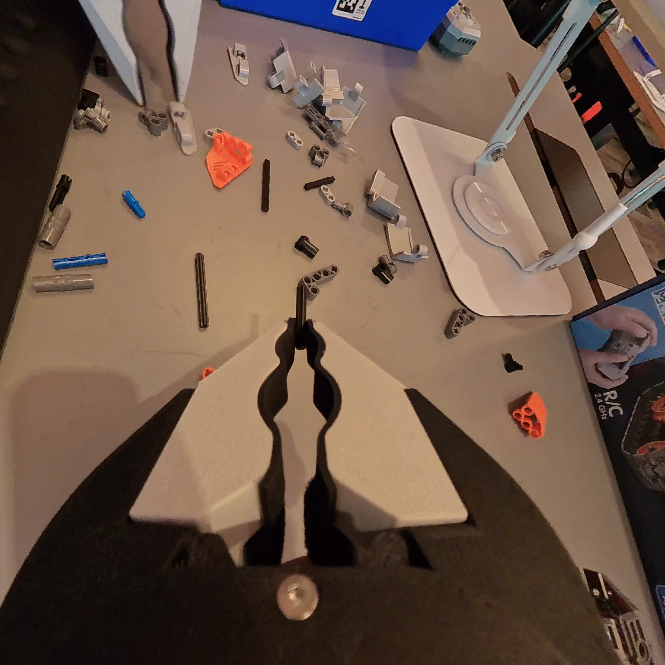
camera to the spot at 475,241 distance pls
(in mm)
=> About 346 mm
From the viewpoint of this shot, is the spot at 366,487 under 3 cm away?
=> Nope
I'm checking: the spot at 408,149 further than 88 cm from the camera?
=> Nope
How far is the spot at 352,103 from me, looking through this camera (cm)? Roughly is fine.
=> About 34 cm
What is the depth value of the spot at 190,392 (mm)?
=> About 89 mm
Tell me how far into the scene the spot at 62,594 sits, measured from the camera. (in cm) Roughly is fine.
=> About 5 cm
